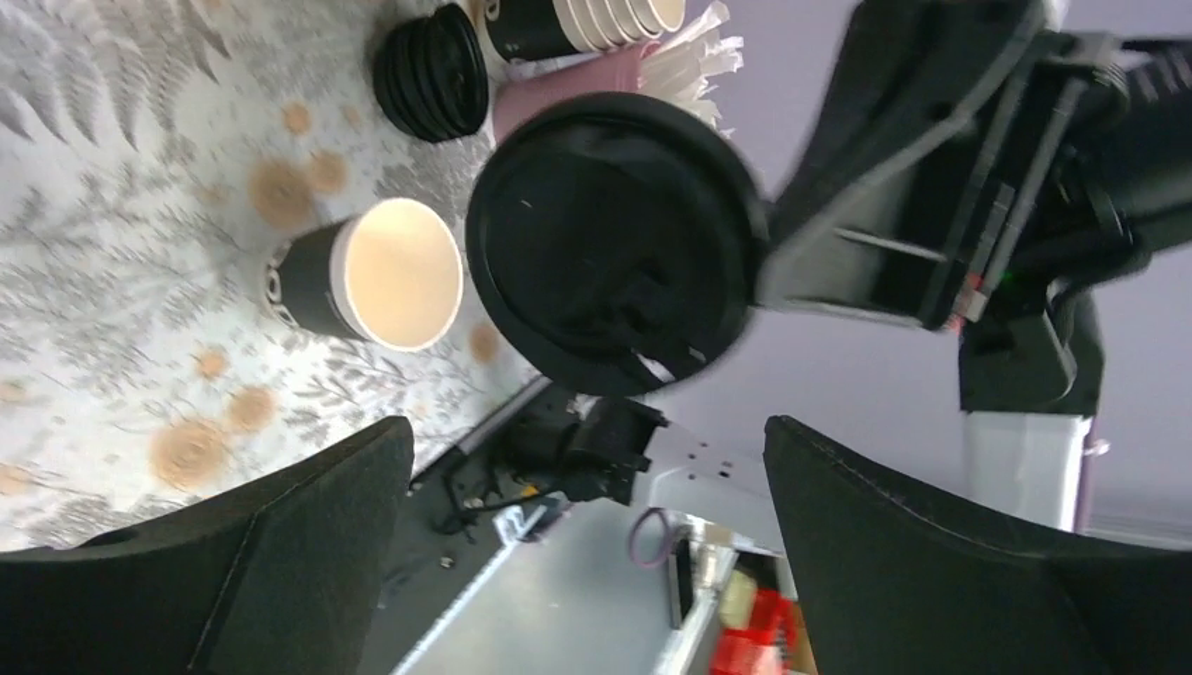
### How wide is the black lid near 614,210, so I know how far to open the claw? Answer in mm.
80 mm.

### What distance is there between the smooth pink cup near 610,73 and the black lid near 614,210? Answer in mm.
410 mm.

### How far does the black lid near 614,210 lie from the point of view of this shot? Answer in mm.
155 mm.

